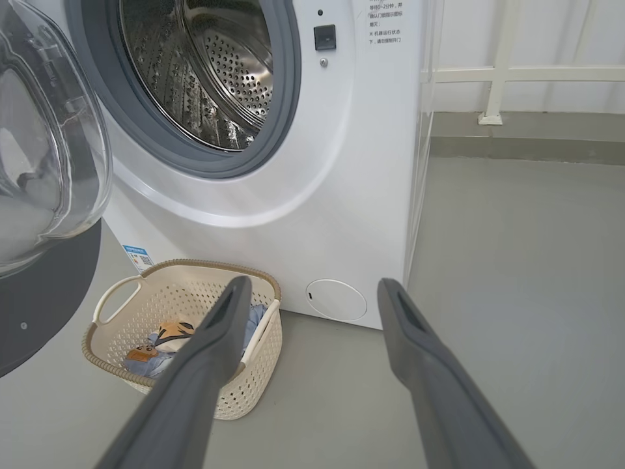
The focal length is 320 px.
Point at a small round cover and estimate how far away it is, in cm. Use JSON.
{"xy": [336, 300], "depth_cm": 52.6}
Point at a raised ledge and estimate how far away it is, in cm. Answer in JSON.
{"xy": [572, 131], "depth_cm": 90.9}
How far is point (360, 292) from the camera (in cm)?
49.2
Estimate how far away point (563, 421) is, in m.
0.41
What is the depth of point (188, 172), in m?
0.49
